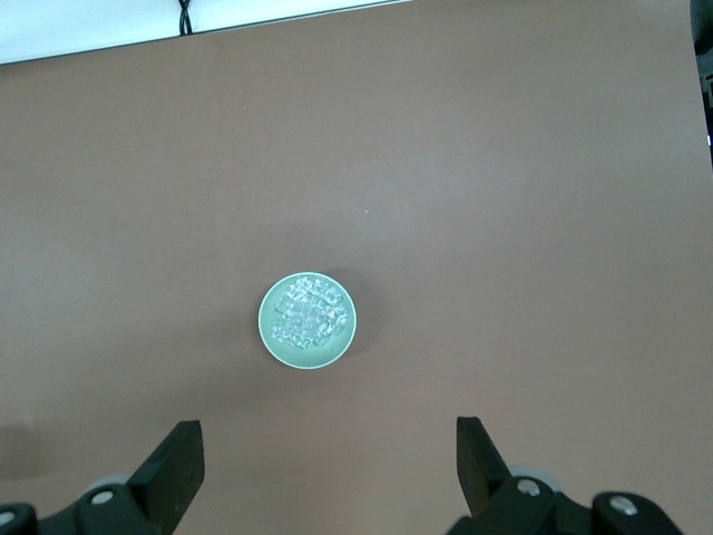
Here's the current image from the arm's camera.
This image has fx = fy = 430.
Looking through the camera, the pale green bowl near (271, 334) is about 61 centimeters away.
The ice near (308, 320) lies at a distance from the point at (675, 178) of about 60 centimeters.
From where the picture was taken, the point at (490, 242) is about 65 centimeters away.
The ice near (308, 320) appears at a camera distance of 62 centimeters.
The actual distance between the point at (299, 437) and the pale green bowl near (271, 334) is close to 17 centimeters.
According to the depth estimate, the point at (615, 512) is 9 centimeters from the camera.
